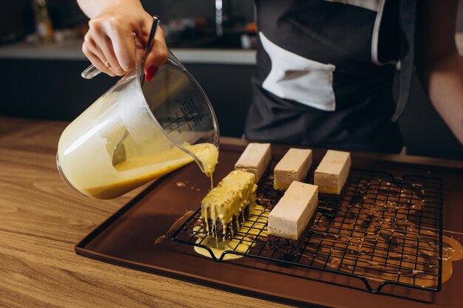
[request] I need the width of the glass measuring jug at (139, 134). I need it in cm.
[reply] Best guess: 10.9 centimetres.
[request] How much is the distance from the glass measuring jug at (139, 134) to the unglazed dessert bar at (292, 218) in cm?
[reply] roughly 19.0 centimetres
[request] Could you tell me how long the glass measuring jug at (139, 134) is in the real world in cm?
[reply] Roughly 17.8 centimetres at its longest.
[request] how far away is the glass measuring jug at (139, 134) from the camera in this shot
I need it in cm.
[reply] 77.0 centimetres, roughly.
